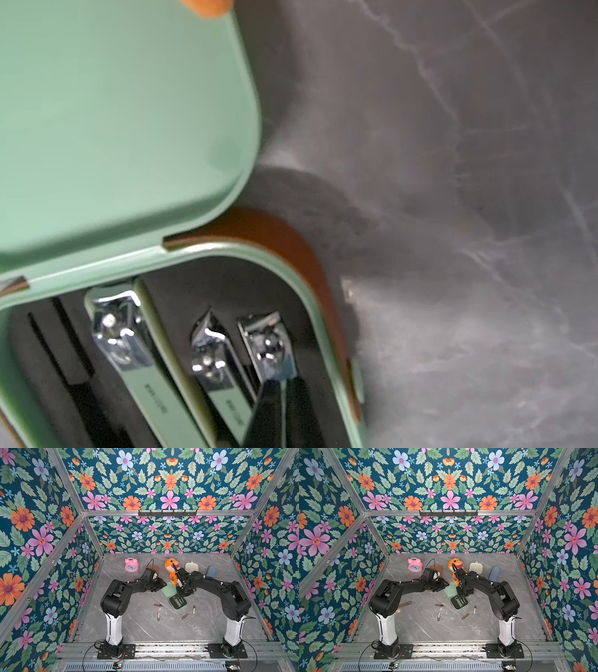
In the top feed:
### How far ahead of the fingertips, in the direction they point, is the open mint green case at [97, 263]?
Roughly 18 mm.

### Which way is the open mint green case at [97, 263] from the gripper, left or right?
The answer is left.

